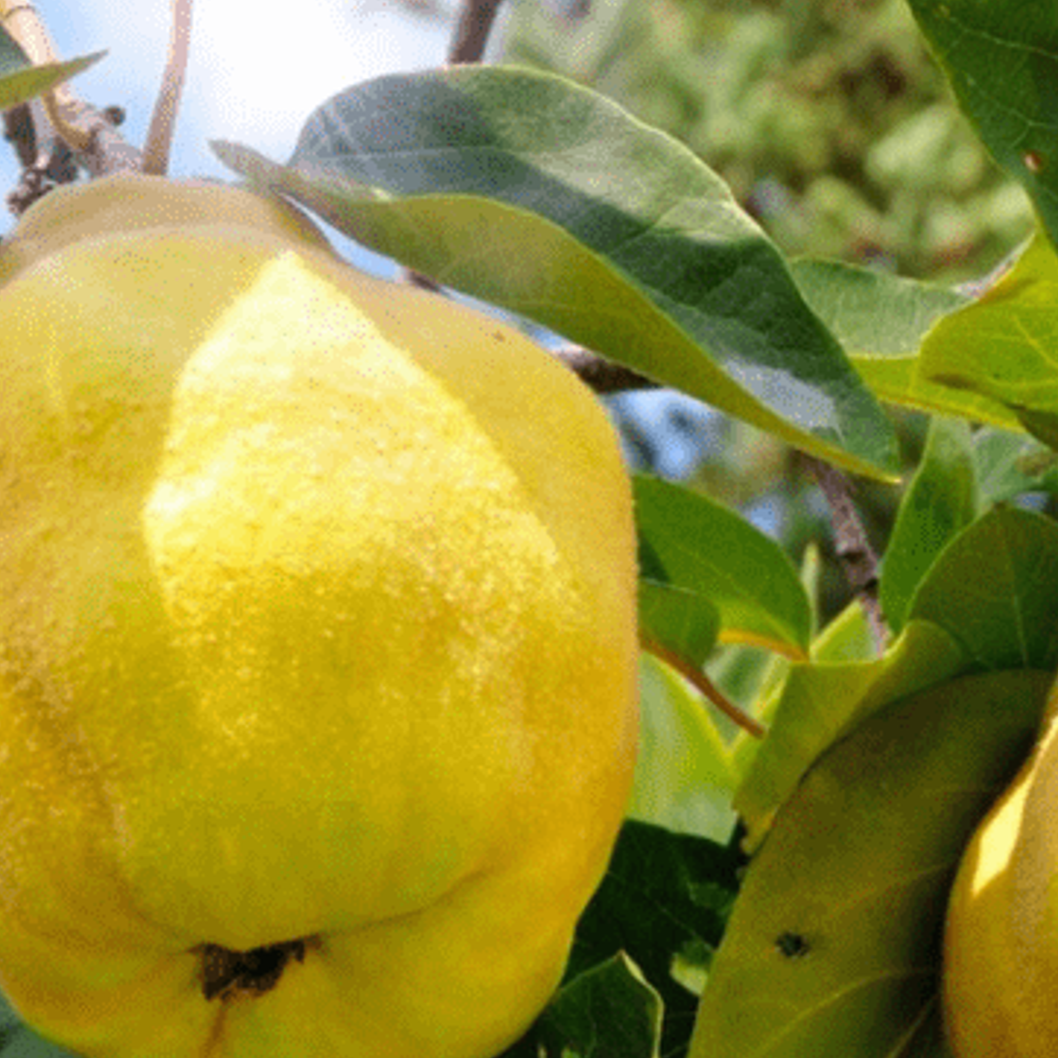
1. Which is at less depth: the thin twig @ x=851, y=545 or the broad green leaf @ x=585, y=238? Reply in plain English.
Of the thin twig @ x=851, y=545 and the broad green leaf @ x=585, y=238, the one in front from the camera's view is the broad green leaf.
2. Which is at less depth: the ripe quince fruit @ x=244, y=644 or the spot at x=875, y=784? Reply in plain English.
Of the ripe quince fruit @ x=244, y=644 and the spot at x=875, y=784, the one in front from the camera's view is the ripe quince fruit @ x=244, y=644.
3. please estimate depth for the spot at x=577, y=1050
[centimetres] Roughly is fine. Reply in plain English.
From the viewpoint of this photo, the spot at x=577, y=1050 is 43 centimetres away.
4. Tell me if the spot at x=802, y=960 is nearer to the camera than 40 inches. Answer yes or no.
yes
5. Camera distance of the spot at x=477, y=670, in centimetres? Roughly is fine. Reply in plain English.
In camera coordinates, the spot at x=477, y=670 has a depth of 37 centimetres.
